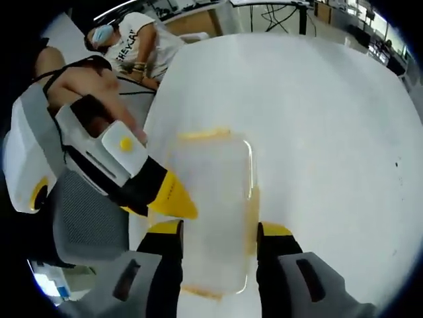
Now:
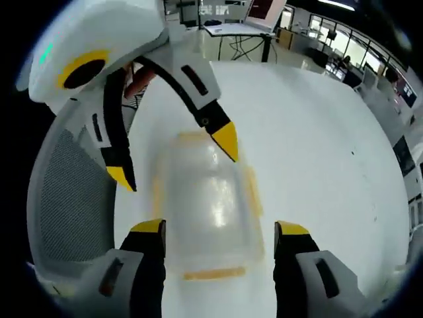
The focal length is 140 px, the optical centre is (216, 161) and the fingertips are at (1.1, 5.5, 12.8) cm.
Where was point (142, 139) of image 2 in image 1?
[159, 130]
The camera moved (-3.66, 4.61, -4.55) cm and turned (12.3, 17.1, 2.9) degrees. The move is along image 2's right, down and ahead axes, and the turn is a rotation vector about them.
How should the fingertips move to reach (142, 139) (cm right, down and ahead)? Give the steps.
In image 1: (159, 130)
Lens distortion: too large to triangulate
Estimated depth ≈ 27.9 cm
Right of the camera ≈ -16.5 cm
Down from the camera ≈ -4.9 cm
Offset = (right, down, depth) - fingertips = (-16.5, -4.9, 27.9) - (1.1, 5.5, 12.8) = (-17.6, -10.4, 15.1) cm
Would closing now pinch that exact spot? no
